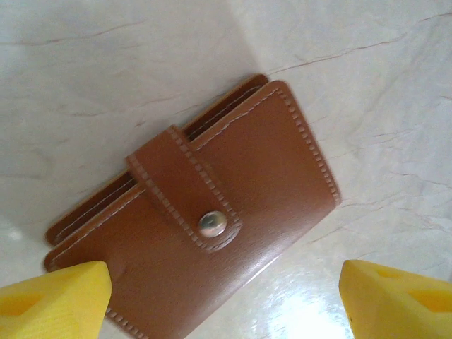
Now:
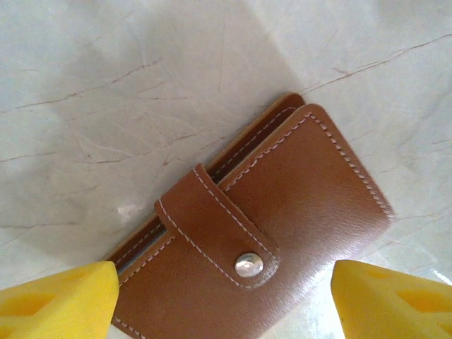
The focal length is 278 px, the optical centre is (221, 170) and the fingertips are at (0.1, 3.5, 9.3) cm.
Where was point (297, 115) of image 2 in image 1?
[266, 88]
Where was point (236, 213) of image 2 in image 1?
[205, 172]
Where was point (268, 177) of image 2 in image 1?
[237, 142]
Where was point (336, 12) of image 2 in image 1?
[297, 6]
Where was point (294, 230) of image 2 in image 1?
[256, 196]
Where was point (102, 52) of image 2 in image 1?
[88, 3]
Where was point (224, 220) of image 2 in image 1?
[194, 177]
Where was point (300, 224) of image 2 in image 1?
[262, 191]
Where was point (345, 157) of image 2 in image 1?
[303, 134]
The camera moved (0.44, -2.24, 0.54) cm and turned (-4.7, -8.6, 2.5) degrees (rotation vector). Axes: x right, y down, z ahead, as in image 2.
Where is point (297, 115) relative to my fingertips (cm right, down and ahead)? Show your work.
Match in image 1: (266, 88)
Lens distortion: small
Corrected for the turn = (266, 88) rotated by (4.7, 8.6, -2.5) degrees = (308, 56)
Disparity in y = 56 − 115 = -59 px
Pixels from centre = 56 − 170 = -114 px
Depth = (focal length × move down − pixels from centre × move ahead) ÷ disparity = (278 × (-2.24) − (-114) × 0.54) ÷ (-59) = (-622.72 − (-61.56)) ÷ (-59) = -561.16 ÷ (-59) = 9.5 cm
Right of the camera = (x − centre x) × depth ÷ focal length = (297 − 221) × 9.5 ÷ 278 = 2.6 cm
Down from the camera = (y − centre y) × depth ÷ focal length = (115 − 170) × 9.5 ÷ 278 = -1.9 cm
From the fingertips = (right, down, depth) − fingertips = (2.6, -1.9, 9.5) − (0.1, 3.5, 9.3) = (2.5, -5.4, 0.2) cm
Is that point where the fingertips would close? no
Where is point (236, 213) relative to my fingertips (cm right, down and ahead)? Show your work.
Match in image 1: (205, 172)
Lens distortion: small
Corrected for the turn = (205, 172) rotated by (4.7, 8.6, -2.5) degrees = (246, 149)
Disparity in y = 149 − 213 = -64 px
Pixels from centre = 149 − 170 = -21 px
Depth = (focal length × move down − pixels from centre × move ahead) ÷ disparity = (278 × (-2.24) − (-21) × 0.54) ÷ (-64) = (-622.72 − (-11.34)) ÷ (-64) = -611.38 ÷ (-64) = 9.6 cm
Right of the camera = (x − centre x) × depth ÷ focal length = (236 − 221) × 9.6 ÷ 278 = 0.5 cm
Down from the camera = (y − centre y) × depth ÷ focal length = (213 − 170) × 9.6 ÷ 278 = 1.5 cm
From the fingertips = (right, down, depth) − fingertips = (0.5, 1.5, 9.6) − (0.1, 3.5, 9.3) = (0.4, -2.0, 0.3) cm
Is that point where the fingertips would close? maybe
